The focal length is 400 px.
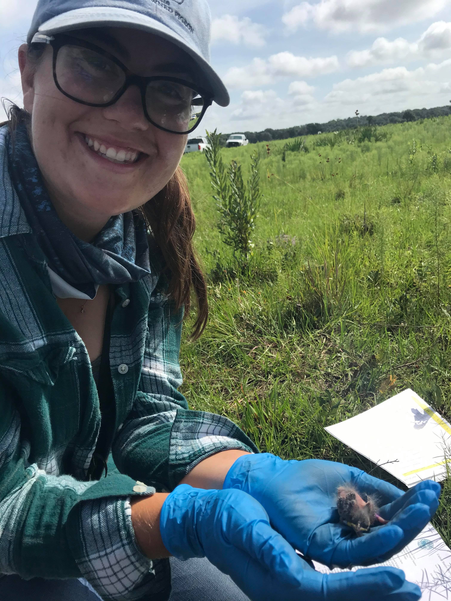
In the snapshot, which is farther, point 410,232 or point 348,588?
point 410,232

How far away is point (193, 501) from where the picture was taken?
979 millimetres

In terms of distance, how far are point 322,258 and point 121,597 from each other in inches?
81.6

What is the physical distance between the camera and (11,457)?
39.3 inches

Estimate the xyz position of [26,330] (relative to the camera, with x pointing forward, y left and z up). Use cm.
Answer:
(103, 51, -8)

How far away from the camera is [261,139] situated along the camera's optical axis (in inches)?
1212

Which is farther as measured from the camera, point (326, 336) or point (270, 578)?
point (326, 336)

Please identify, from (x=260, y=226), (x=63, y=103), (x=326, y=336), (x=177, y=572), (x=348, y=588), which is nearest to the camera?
(x=348, y=588)

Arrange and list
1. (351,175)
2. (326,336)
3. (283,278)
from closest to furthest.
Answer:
(326,336), (283,278), (351,175)

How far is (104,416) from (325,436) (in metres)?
0.87

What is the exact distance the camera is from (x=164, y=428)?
1.33 m

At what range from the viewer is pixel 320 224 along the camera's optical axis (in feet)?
11.7

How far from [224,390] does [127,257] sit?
1020 mm

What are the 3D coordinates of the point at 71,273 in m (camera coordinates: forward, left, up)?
(1.15, 0.44, 0.08)

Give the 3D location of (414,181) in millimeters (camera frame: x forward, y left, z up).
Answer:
(4855, -2303, 1452)

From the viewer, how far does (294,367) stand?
203 centimetres

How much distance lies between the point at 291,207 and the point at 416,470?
4.08 meters

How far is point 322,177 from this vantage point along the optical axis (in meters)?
6.83

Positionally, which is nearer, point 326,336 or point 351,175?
point 326,336

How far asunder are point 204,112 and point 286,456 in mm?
1304

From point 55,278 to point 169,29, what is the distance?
26.5 inches

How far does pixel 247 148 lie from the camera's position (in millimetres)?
19031

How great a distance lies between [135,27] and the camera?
85cm
